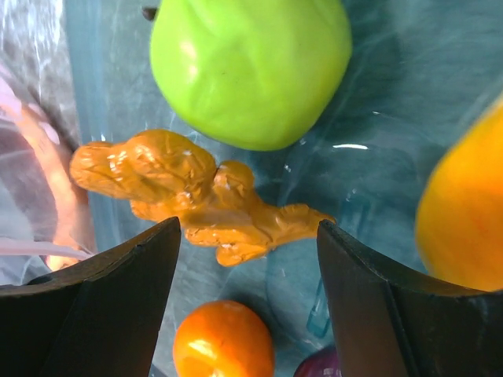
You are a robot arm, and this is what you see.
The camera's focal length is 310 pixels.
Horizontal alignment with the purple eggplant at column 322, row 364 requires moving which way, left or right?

right

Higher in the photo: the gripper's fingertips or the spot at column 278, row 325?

the gripper's fingertips

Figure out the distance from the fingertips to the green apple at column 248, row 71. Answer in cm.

7.5 cm

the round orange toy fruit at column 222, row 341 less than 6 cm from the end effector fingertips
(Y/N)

N

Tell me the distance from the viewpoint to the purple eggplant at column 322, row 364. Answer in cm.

17.2 cm

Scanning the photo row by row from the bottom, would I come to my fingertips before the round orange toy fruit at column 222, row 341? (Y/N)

N

